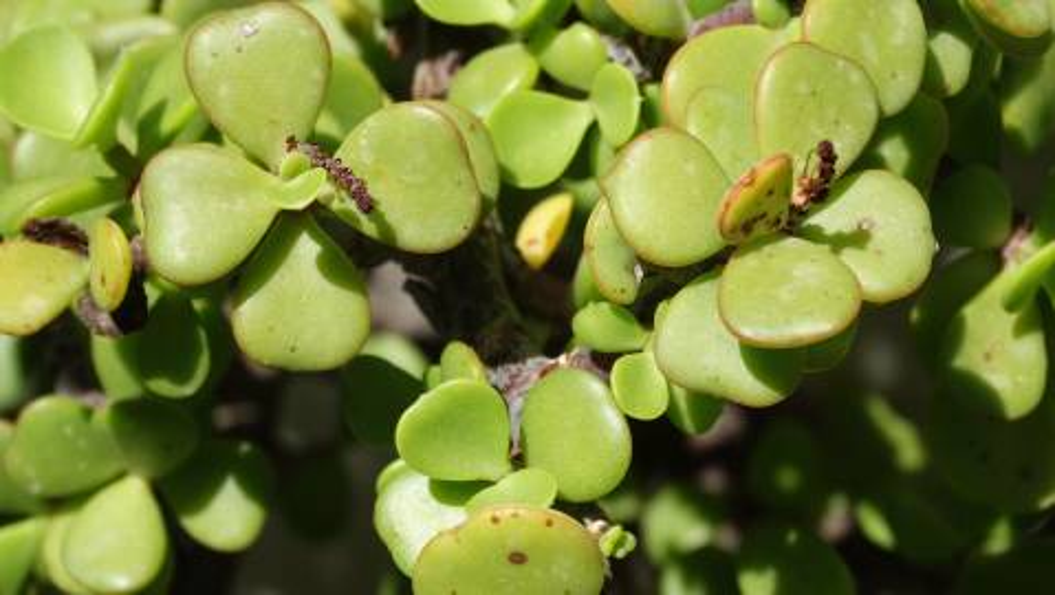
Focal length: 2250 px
Input: I need the width of the green leaf at [300, 300]. I need it in millimeters.
Output: 13 millimeters
